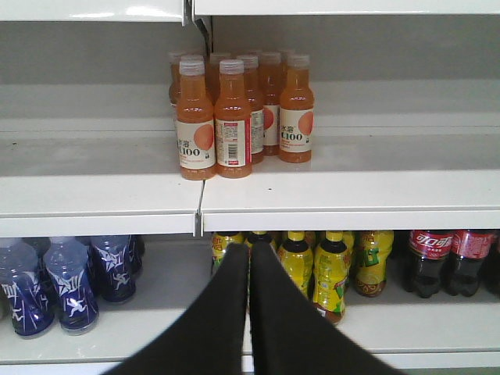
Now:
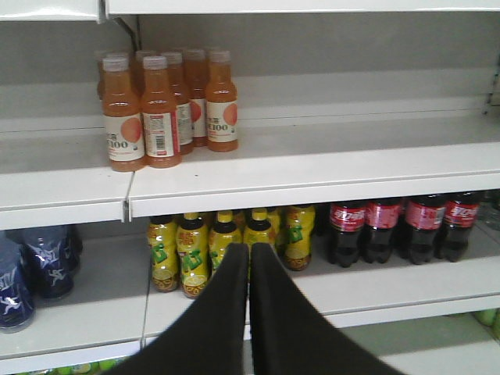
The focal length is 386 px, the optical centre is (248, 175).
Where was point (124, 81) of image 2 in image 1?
[200, 86]
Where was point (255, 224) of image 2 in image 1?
[330, 245]
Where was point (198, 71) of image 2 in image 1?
[274, 76]
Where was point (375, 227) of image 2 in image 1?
[462, 257]
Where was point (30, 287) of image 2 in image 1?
[94, 289]
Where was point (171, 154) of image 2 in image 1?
[243, 164]
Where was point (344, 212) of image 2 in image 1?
[427, 237]
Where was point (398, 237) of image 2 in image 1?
[487, 270]
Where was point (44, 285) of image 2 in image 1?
[108, 288]
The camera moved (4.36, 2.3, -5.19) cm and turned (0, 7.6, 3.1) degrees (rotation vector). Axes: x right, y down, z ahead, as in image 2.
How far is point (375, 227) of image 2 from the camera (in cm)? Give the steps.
In image 1: (462, 257)
Lens distortion: small
Corrected for the turn = (462, 257) rotated by (0, -7.6, -3.1) degrees = (403, 242)
Parallax in x = 403 - 375 = 28 px
Pixels from centre = 403 - 248 = 155 px
Depth = (focal length · move right - pixels from centre · move ahead) / parallax = (386 · 4.36 - 155 · (-5.19)) / 28 = (1682.96 - (-804.45)) / 28 = 2487.41 / 28 = 88.8 cm
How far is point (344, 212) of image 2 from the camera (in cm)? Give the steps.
In image 1: (427, 237)
Lens distortion: small
Corrected for the turn = (427, 237) rotated by (0, -7.6, -3.1) degrees = (371, 226)
Parallax in x = 371 - 344 = 27 px
Pixels from centre = 371 - 248 = 123 px
Depth = (focal length · move right - pixels from centre · move ahead) / parallax = (386 · 4.36 - 123 · (-5.19)) / 27 = (1682.96 - (-638.37)) / 27 = 2321.33 / 27 = 86.0 cm
